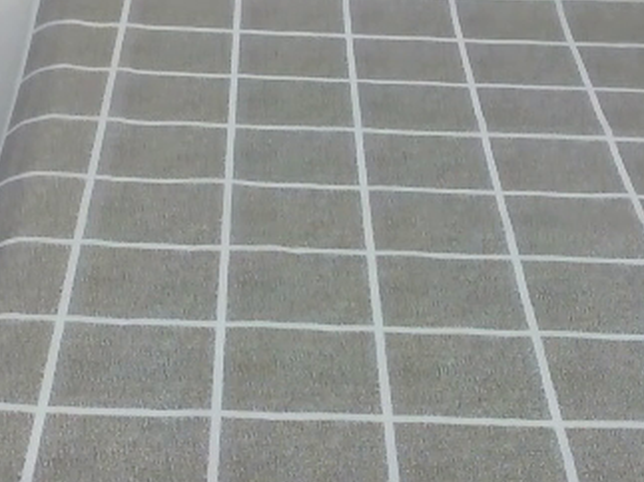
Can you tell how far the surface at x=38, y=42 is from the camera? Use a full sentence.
The surface at x=38, y=42 has a depth from the camera of 553 mm.
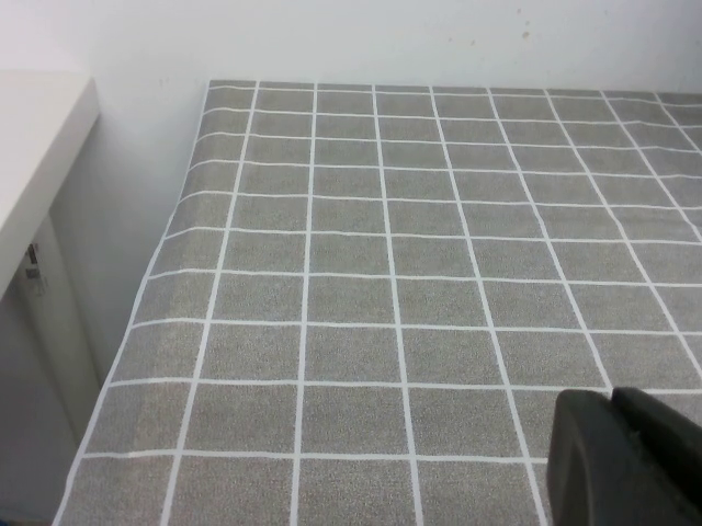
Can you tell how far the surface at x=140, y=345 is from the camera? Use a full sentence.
The surface at x=140, y=345 has a depth from the camera of 346 mm.
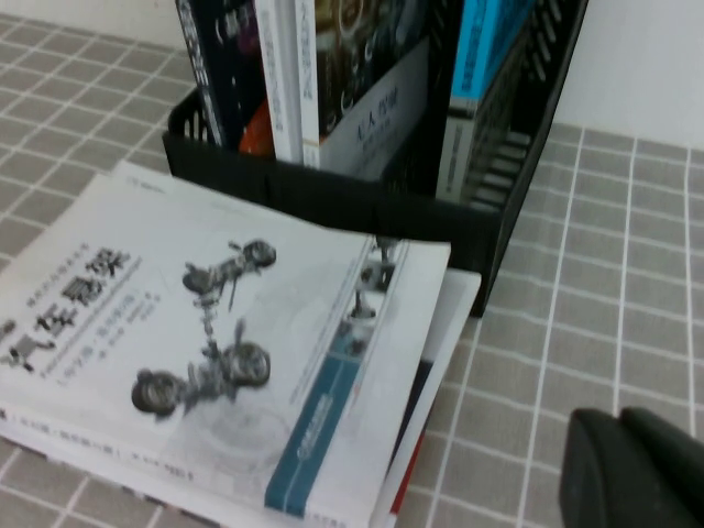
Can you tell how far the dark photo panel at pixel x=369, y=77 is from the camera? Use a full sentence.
The dark photo panel at pixel x=369, y=77 has a depth from the camera of 480 mm.
